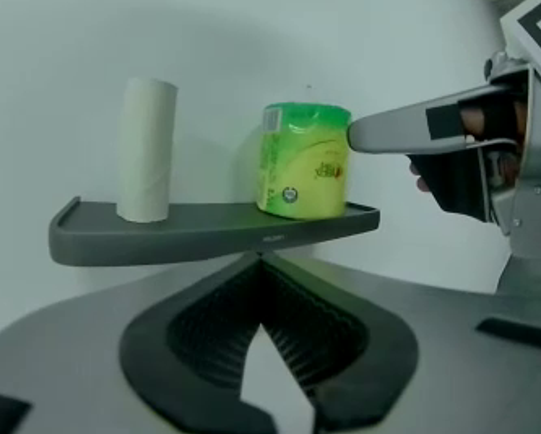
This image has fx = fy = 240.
From where this photo was taken, how far away is the surface at (419, 142)? Report lengths in millimeters. A rough figure will do. Leave out the unit. 131
The surface at (354, 8) and the surface at (280, 337): distance? Report lengths in millimeters. A rough figure will do. Leave out the unit. 445
Along the viewing direction, how far away is the surface at (208, 174)? Report lengths in millimeters. A rough figure will do. Leave out the unit. 243
The surface at (354, 8) further away than the surface at (478, 161)? yes
